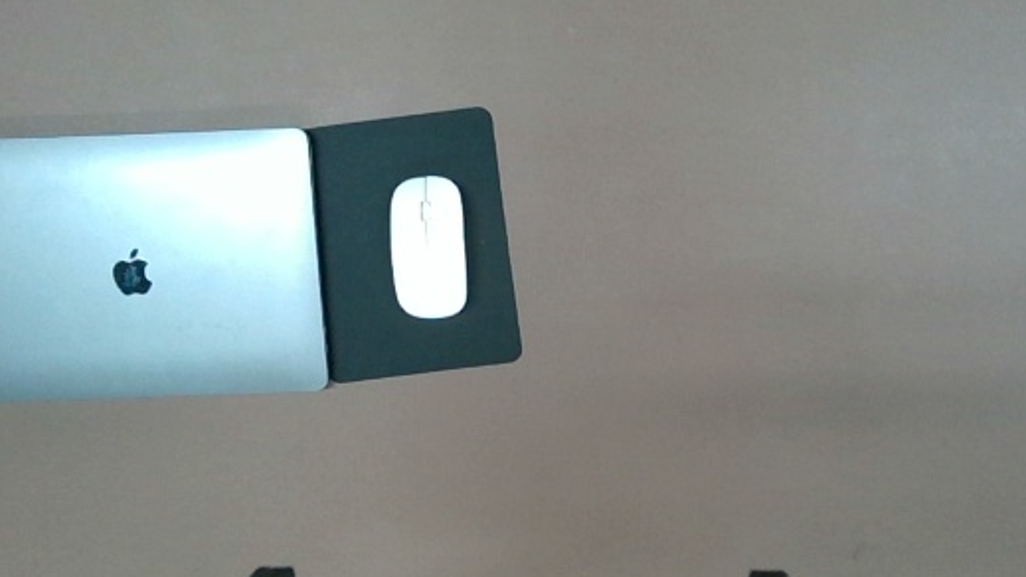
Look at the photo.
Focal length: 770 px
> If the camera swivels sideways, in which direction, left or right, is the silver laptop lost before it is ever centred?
right
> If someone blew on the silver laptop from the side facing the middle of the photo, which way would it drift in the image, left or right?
left
